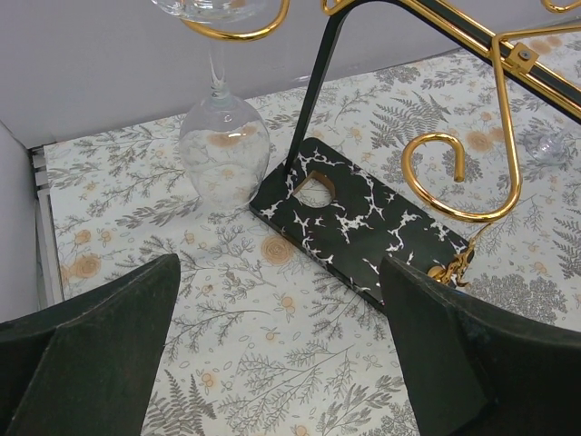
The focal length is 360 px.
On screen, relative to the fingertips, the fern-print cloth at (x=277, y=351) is lower.
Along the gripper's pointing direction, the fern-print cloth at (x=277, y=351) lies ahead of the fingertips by 5.6 cm.
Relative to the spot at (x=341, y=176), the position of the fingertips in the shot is lower.
